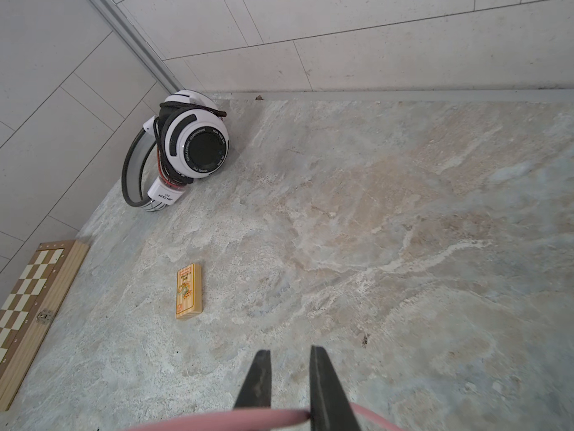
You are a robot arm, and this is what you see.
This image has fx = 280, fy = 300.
From the camera's view, to which side is the white headphones displaced from the gripper, right or left?
left
Panning which way, left or right, would bring the white headphones through the centre of the view before it exits?
left
